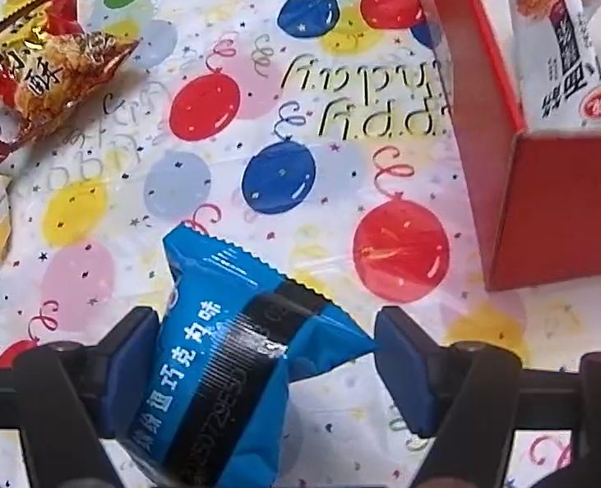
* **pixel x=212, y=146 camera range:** 33.2 cm.
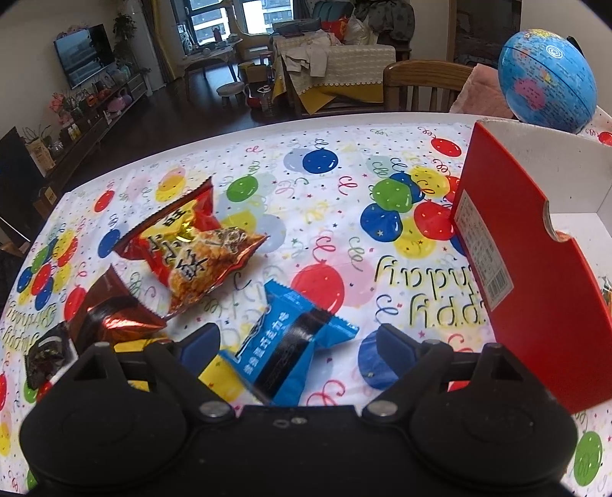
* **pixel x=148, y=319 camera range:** 18.7 cm.
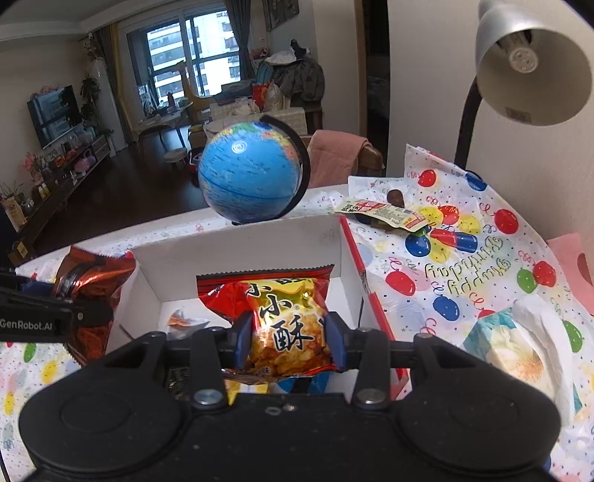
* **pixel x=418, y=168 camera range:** 49.6 cm.
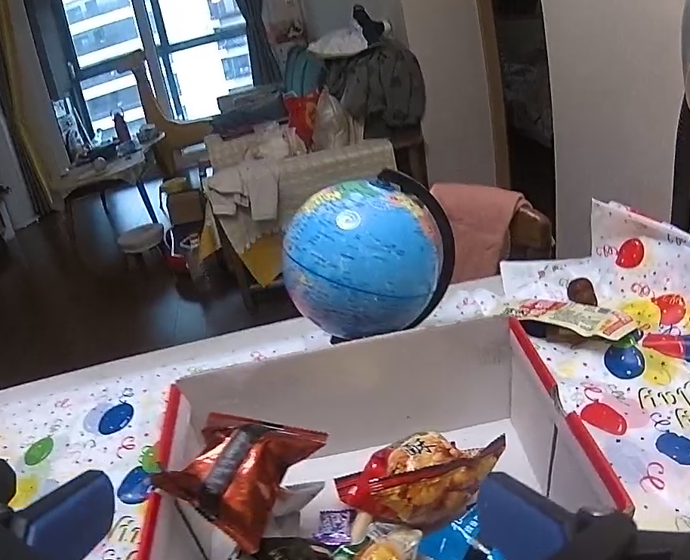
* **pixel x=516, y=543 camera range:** 10.4 cm.
